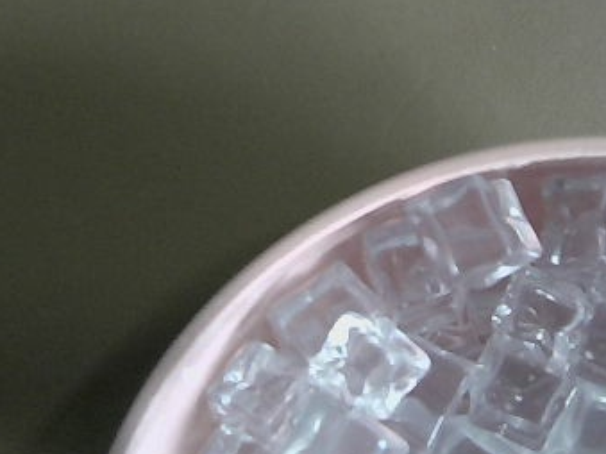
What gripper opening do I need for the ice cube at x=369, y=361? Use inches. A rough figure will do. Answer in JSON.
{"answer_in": 1}

